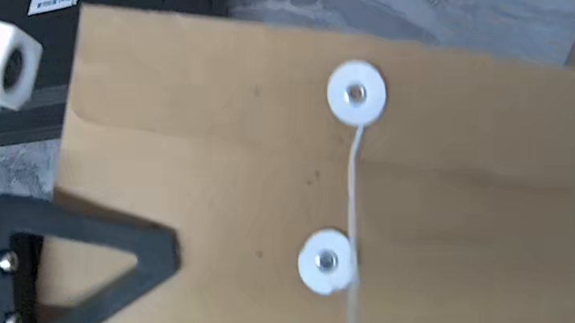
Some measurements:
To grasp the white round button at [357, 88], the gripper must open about 2.3 cm.
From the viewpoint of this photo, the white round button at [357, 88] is 21.7 cm away.
